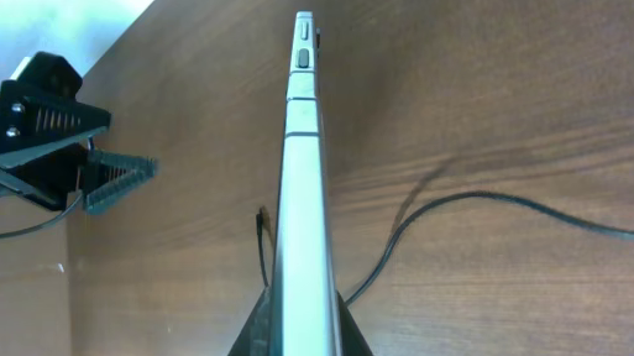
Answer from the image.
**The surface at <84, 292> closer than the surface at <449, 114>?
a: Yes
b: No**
b

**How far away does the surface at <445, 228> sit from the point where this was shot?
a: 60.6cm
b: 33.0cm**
b

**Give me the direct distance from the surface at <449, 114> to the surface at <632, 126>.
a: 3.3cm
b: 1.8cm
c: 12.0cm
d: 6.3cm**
c

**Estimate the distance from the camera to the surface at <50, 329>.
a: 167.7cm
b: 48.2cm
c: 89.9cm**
c

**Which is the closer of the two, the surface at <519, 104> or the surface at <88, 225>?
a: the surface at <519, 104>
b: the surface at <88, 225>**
a

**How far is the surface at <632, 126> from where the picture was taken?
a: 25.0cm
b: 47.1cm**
a

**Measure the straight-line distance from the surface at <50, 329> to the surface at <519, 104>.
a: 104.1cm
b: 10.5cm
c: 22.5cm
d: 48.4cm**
a

